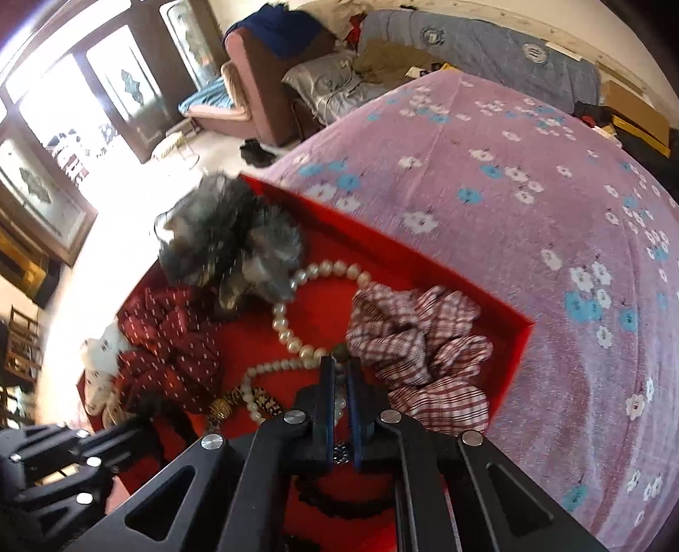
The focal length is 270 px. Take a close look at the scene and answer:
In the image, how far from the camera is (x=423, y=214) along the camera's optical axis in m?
0.200

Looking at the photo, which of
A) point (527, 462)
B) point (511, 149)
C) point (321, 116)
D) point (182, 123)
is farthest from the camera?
point (182, 123)

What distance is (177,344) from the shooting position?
0.425 feet

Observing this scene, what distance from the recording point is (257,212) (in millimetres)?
162

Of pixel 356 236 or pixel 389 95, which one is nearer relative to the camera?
pixel 356 236

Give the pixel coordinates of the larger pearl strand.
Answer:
(292, 299)

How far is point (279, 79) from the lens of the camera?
1.230m

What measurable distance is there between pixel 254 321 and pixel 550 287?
8.45 inches

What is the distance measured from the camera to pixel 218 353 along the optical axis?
0.474 ft

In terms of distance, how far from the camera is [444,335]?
0.389 ft

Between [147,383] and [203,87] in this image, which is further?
[203,87]

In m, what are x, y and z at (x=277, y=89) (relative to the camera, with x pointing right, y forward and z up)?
(-0.363, 1.275, 1.130)

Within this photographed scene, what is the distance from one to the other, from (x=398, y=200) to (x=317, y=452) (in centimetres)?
19.4

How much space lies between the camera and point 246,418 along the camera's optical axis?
0.133 m

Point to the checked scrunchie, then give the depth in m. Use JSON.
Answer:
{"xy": [417, 341], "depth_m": 0.118}

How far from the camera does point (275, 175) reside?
24.6 centimetres

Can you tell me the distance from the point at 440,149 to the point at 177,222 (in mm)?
249

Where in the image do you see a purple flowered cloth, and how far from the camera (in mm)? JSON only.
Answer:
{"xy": [534, 213], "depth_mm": 187}

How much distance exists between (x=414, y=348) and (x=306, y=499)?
104mm

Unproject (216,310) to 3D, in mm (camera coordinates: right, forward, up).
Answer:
(-76, 151, -20)
